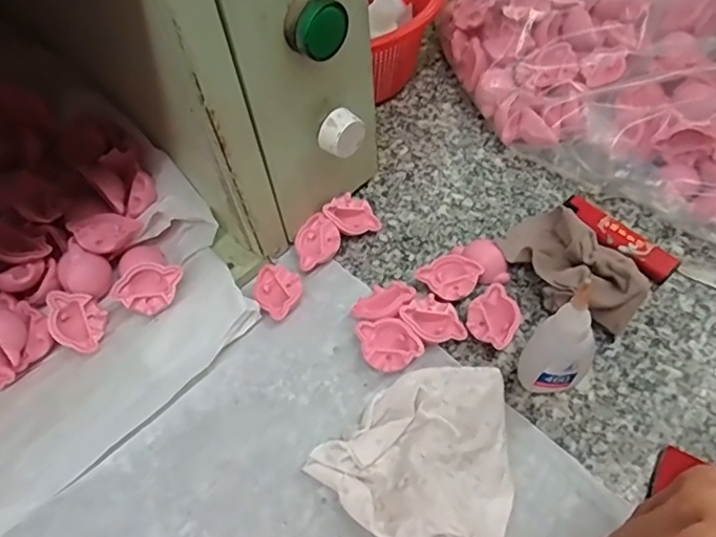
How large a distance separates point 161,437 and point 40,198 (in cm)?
15.2

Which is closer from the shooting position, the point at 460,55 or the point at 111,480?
the point at 111,480

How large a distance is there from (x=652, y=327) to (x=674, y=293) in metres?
0.029

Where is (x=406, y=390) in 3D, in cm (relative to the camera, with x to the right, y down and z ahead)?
(2.5, 6.2, 29.6)

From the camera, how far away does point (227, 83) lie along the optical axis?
26.4 centimetres

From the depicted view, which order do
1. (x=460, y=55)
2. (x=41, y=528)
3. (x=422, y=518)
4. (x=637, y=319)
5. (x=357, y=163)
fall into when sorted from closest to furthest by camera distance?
(x=422, y=518) → (x=41, y=528) → (x=637, y=319) → (x=357, y=163) → (x=460, y=55)

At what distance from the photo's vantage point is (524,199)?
390 mm

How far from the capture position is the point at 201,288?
1.125 feet

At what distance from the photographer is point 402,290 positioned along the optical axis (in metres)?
0.333

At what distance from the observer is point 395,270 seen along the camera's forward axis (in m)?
0.365

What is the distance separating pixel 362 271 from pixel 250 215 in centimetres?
8.1

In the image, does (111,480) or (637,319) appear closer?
(111,480)

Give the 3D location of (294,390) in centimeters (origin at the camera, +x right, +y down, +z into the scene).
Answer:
(-3.5, 6.8, 32.4)

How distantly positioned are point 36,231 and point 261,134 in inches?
5.70

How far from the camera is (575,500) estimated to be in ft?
0.920

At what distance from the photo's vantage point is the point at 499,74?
41.3cm

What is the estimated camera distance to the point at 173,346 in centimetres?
32.7

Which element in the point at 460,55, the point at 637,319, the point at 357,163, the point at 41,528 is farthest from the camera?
the point at 460,55

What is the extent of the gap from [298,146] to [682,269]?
0.239 m

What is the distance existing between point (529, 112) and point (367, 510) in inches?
11.01

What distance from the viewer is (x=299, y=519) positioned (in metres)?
0.284

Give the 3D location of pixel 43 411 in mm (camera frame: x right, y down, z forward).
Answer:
(-166, 76, 309)

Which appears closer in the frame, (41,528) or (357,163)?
(41,528)
